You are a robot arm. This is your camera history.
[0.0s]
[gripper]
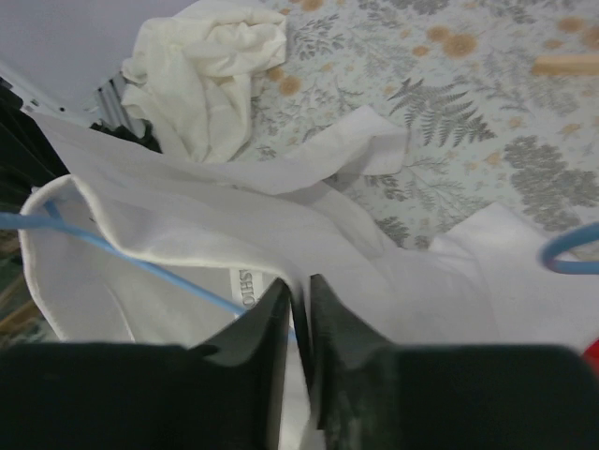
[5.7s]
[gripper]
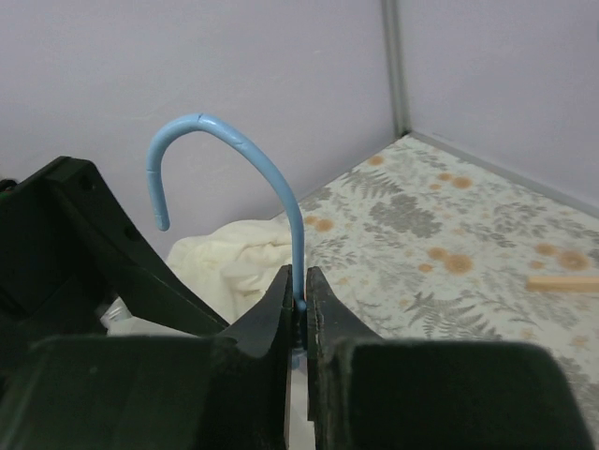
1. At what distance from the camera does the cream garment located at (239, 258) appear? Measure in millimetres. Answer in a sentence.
Its depth is about 671 millimeters.
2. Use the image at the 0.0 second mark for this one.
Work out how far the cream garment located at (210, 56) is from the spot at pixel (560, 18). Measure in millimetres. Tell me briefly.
Around 502 millimeters, point to point.
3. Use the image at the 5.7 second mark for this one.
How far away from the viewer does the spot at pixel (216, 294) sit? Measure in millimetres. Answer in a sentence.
I'd say 612 millimeters.
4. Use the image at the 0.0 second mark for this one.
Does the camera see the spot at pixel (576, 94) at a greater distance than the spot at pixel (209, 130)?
No
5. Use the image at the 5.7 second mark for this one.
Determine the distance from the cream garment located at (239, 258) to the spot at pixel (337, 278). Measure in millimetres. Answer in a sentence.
It's about 186 millimeters.
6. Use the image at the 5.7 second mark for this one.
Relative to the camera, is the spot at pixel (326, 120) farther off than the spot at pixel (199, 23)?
Yes
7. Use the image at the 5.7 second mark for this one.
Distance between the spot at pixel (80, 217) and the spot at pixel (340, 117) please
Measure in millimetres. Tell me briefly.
Around 774 millimeters.
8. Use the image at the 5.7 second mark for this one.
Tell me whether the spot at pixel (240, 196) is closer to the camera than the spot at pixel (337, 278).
No
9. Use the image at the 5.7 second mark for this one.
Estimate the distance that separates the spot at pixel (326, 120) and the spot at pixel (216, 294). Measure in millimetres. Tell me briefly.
About 482 millimeters apart.
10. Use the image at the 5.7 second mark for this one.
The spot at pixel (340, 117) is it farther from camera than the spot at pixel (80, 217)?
Yes
